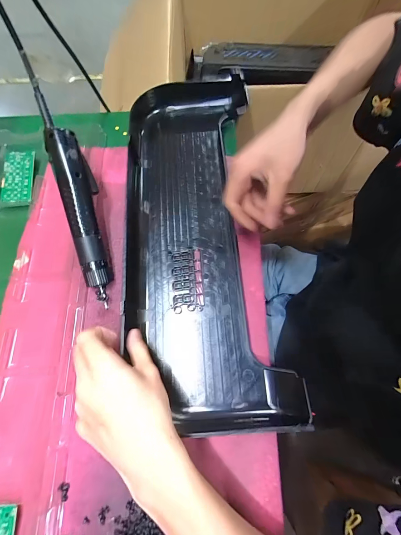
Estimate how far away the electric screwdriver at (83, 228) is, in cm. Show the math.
Edges: (54, 126), (107, 306)
Real size across the view ≈ 24.1 cm
Size in the image = sqrt((107 - 54)^2 + (306 - 126)^2) = 188 px
Focal length ≈ 260 px
Distance = focal length * real size / size in the image = 260 * 24.1 / 188 = 33.3 cm
